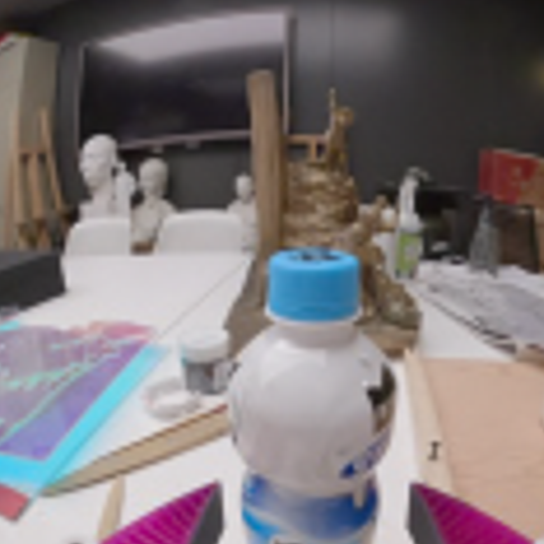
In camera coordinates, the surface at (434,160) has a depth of 2.35 m.
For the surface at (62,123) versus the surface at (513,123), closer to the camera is the surface at (513,123).
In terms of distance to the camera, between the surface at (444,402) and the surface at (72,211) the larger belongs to the surface at (72,211).
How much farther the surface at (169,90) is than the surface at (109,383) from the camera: 2.03 m.
